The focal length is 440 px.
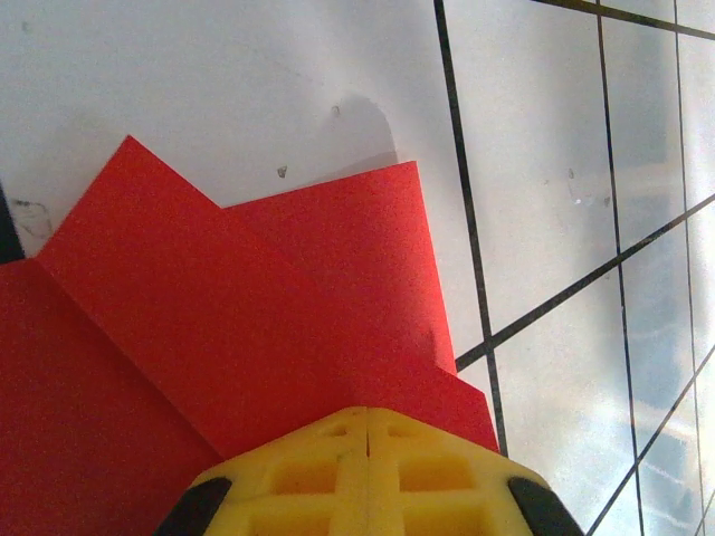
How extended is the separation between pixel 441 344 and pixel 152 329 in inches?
2.71

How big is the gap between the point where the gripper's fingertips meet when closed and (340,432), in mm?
15

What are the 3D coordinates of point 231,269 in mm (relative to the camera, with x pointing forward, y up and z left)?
(72, 0, 20)

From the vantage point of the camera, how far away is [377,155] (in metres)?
0.099

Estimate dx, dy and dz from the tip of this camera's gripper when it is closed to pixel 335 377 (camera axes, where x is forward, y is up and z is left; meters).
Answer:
(-0.010, 0.014, 0.005)

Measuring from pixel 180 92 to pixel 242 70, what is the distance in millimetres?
13

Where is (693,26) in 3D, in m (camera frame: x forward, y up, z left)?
(0.250, 0.139, -0.192)

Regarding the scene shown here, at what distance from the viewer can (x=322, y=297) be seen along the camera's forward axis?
8.1cm

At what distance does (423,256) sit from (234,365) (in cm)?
5.3

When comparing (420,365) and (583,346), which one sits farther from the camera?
(583,346)

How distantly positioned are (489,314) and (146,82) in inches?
4.01

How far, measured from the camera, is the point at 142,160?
6.6 cm

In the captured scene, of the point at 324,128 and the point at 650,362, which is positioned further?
the point at 650,362

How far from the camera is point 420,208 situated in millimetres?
105

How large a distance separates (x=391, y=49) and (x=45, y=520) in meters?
0.107

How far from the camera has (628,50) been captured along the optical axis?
19.0cm

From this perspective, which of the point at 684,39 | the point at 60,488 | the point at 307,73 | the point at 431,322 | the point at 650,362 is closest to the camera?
the point at 60,488

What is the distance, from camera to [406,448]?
7.3 cm

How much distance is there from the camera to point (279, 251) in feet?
0.268

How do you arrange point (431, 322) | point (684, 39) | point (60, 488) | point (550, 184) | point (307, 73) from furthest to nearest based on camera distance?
point (684, 39), point (550, 184), point (431, 322), point (307, 73), point (60, 488)

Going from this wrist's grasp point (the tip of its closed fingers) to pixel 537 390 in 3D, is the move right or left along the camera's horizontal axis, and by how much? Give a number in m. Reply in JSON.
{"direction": "right", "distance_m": 0.059}

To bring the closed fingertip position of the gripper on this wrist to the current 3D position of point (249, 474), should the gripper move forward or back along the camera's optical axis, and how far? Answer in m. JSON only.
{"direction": "back", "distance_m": 0.028}

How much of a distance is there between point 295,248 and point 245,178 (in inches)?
0.62

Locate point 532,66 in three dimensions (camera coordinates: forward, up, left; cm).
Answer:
(14.0, 6.5, -5.6)

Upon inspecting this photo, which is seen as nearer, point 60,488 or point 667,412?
point 60,488

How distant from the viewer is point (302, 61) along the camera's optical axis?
86mm

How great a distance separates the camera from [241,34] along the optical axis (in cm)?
7.8
